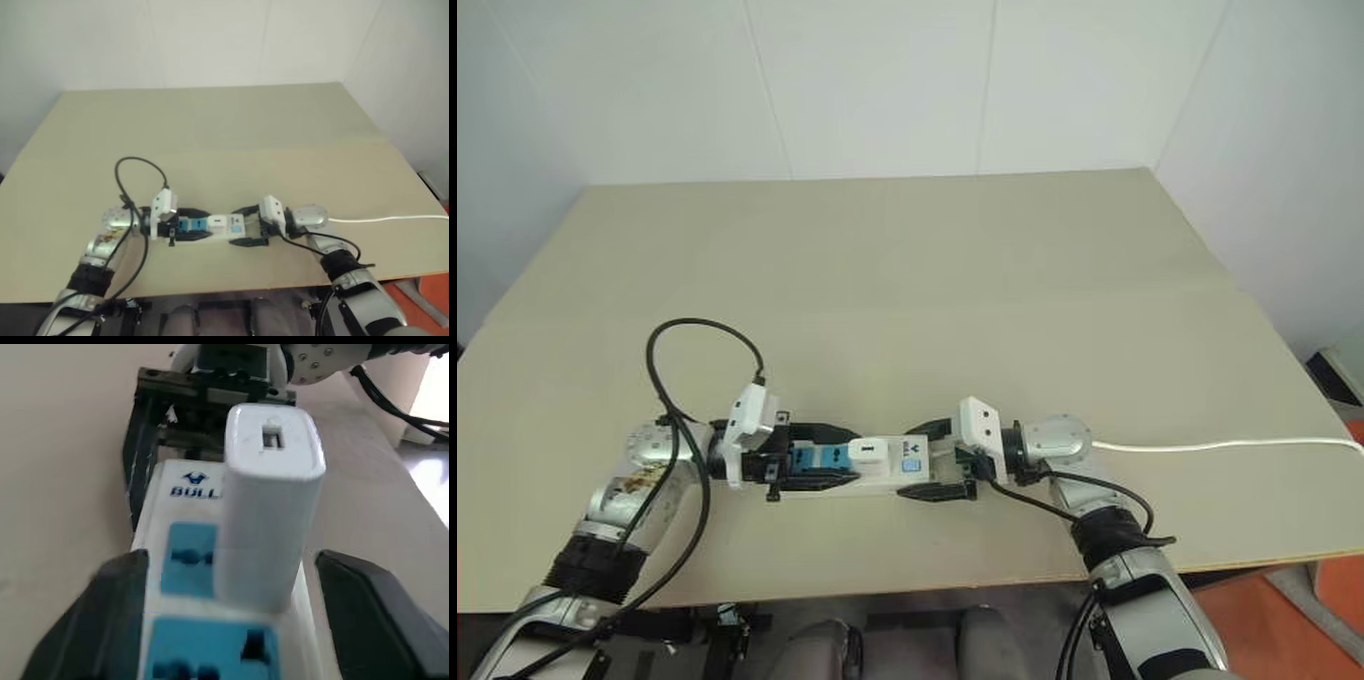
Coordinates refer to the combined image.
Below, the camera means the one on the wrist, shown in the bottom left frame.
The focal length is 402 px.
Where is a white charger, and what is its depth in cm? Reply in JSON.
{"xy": [268, 502], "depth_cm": 9.6}
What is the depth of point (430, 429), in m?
0.309
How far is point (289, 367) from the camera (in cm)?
25.6
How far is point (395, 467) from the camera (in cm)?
26.0
